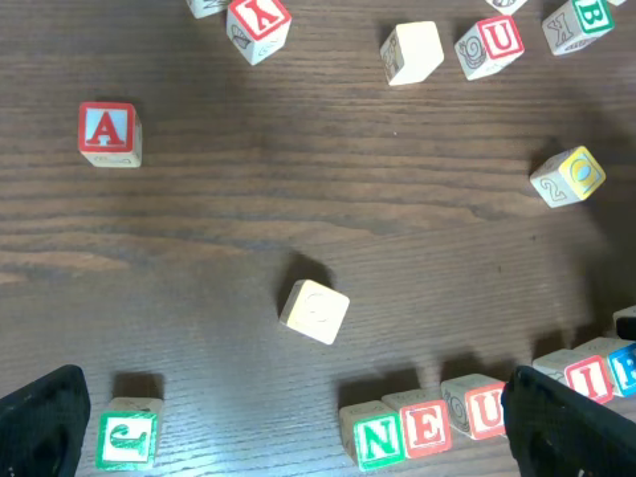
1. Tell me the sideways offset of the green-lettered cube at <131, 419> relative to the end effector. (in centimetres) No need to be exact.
9 cm to the left
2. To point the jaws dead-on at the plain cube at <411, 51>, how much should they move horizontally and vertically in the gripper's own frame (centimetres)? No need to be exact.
8 cm to the right, 6 cm up
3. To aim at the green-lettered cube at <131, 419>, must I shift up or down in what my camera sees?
down
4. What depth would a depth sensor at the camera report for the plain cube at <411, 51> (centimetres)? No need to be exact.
29 cm
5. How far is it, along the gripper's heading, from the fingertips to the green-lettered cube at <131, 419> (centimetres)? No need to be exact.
9 cm
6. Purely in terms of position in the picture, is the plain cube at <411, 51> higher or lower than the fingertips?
higher
